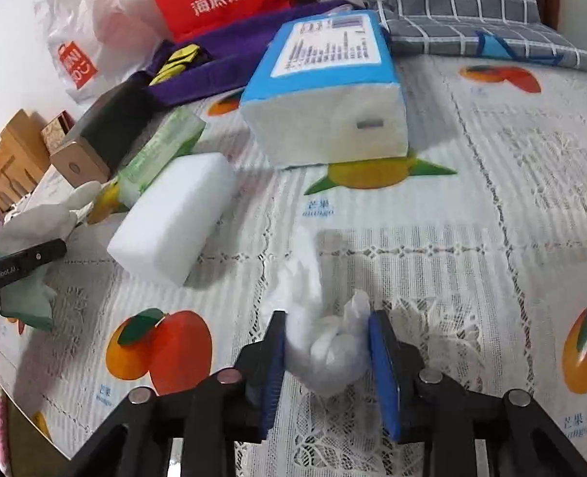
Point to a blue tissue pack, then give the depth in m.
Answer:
[328,93], 0.141 m

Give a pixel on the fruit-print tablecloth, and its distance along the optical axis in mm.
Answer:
(517, 205), 128 mm

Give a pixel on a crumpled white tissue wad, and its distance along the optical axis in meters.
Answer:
(328,351), 0.094 meters

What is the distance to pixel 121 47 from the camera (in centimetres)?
39.2

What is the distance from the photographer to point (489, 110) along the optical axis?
175mm

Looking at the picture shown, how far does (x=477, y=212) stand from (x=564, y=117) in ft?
0.491

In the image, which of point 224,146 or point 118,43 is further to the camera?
point 118,43

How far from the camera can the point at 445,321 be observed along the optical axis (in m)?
0.111

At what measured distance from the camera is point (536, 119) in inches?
6.21

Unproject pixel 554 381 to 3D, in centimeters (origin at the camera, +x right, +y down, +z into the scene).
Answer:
(10.6, 6.0, 7.8)

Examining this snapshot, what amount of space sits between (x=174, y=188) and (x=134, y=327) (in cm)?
8.7

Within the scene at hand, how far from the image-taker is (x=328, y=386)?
0.312 feet

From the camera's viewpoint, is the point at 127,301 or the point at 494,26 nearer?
the point at 127,301

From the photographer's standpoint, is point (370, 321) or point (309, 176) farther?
point (309, 176)

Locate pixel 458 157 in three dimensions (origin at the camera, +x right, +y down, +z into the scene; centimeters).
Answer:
(9.9, -5.1, 15.8)

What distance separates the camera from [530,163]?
0.139 metres

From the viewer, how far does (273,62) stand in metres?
0.172

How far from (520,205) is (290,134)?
137 mm

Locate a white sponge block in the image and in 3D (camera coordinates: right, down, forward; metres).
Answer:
(174, 219), at (-0.062, -0.010, 0.147)

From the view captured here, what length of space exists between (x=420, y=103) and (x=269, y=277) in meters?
0.170

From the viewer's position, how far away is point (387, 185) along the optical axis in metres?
0.160
